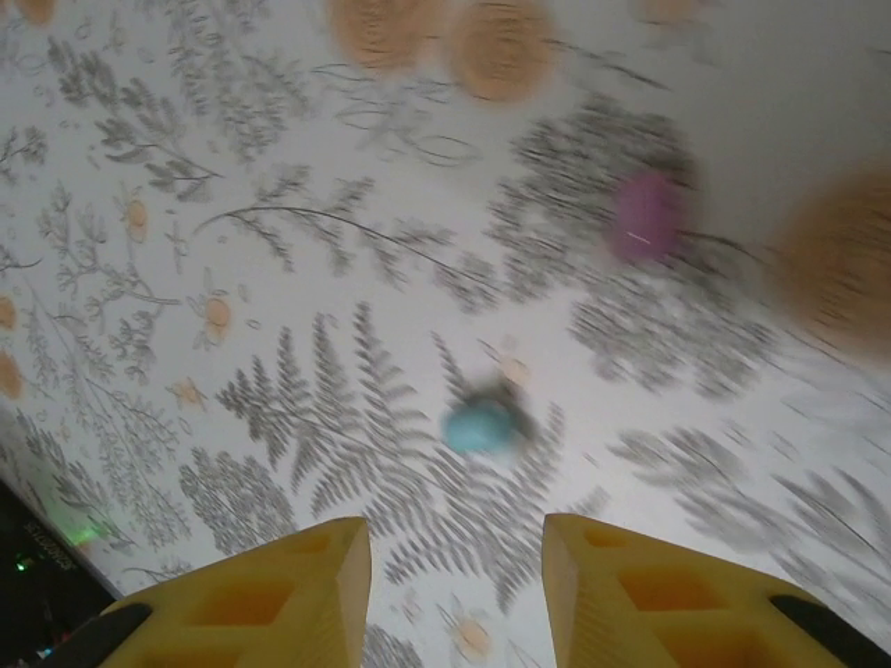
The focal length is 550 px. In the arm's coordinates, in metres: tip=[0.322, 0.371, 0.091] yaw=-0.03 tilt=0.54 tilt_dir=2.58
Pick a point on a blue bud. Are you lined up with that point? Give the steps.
Blue bud: pixel (481, 420)
Where the gripper would land: (570, 414)
Gap right in the picture ≈ -0.026 m
Gap up in the picture ≈ -0.003 m
Picture right, in the arm's axes = (cos(yaw), sin(yaw)) = (cos(-0.03), sin(-0.03)) = (1.000, -0.030)
Picture up, in the arm's axes = (-sin(yaw), cos(yaw)) = (0.030, 1.000)
Move = gap right × picture right + gap up × picture up = -0.026 × (1.000, -0.030) + (-0.003) × (0.030, 1.000) = (-0.026, -0.002) m
Target = tip + move = (0.322, 0.371) + (-0.026, -0.002) = (0.296, 0.369) m
Distance to move = √((-0.026)² + (-0.002)²) = 0.026 m
Lined up (within 0.02 m)? 0.026 ≥ 0.02, so no
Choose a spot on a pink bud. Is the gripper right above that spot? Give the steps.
Pink bud: pixel (643, 215)
Where the gripper would land: (570, 414)
Gap right in the picture ≈ 0.020 m
Gap up in the picture ≈ 0.056 m
Picture right, in the arm's axes = (cos(yaw), sin(yaw)) = (cos(-0.03), sin(-0.03)) = (1.000, -0.030)
Picture up, in the arm's axes = (-sin(yaw), cos(yaw)) = (0.030, 1.000)
Move = gap right × picture right + gap up × picture up = 0.020 × (1.000, -0.030) + 0.056 × (0.030, 1.000) = (0.022, 0.055) m
Target = tip + move = (0.322, 0.371) + (0.022, 0.055) = (0.344, 0.426) m
Distance to move = √(0.022² + 0.055²) = 0.059 m
Lined up (within 0.02 m)? 0.059 ≥ 0.02, so no
